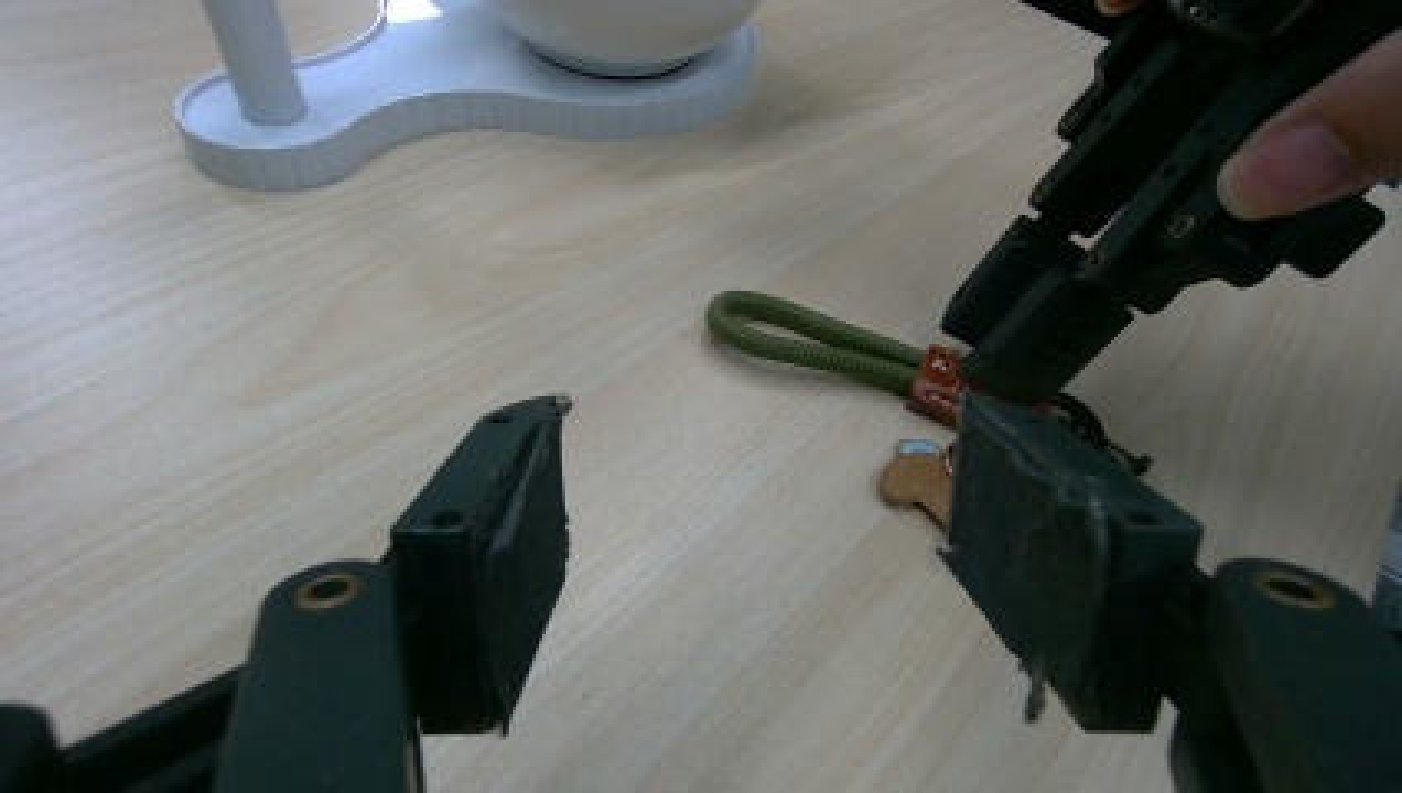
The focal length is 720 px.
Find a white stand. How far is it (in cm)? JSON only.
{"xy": [289, 123], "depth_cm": 23.9}
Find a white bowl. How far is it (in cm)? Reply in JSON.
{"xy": [606, 37], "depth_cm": 26.1}
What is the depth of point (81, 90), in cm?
25.5
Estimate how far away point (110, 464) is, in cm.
16.3
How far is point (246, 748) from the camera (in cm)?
5.0
